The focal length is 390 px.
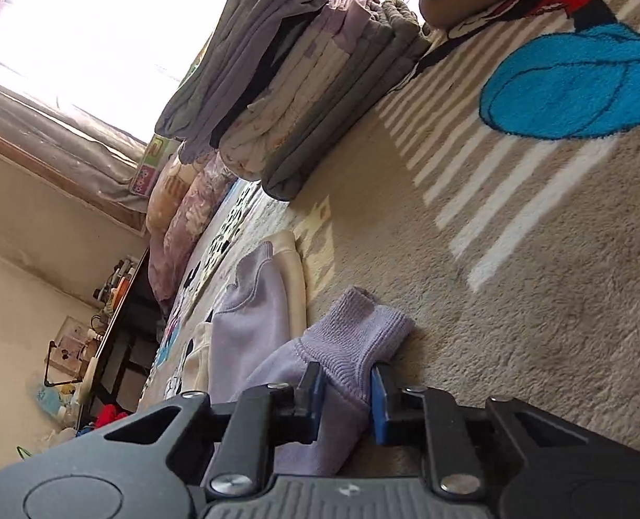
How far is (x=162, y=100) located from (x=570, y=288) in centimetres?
180.9

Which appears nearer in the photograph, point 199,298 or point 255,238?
point 255,238

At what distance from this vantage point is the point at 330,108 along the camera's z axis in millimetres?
364

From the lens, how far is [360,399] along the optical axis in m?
0.131

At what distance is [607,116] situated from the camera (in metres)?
0.109

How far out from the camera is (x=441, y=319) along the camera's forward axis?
0.481 feet

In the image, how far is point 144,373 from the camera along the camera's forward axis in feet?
6.992

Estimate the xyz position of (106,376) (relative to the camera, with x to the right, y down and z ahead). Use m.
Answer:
(-1.239, 0.648, 1.937)

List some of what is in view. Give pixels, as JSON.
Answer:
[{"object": "desk", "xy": [121, 344]}]

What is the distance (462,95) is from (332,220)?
0.139m

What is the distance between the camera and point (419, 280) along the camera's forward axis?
0.172m

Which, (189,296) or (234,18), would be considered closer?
(234,18)

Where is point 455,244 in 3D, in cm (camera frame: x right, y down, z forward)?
(5.8, -0.7, 16.2)

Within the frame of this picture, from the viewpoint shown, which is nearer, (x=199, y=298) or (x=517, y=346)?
(x=517, y=346)

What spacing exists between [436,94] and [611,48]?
14.6 centimetres

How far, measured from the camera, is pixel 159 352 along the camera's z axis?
1015 mm

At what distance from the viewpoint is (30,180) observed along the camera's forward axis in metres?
1.717

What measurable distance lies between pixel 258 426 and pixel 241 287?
0.267m
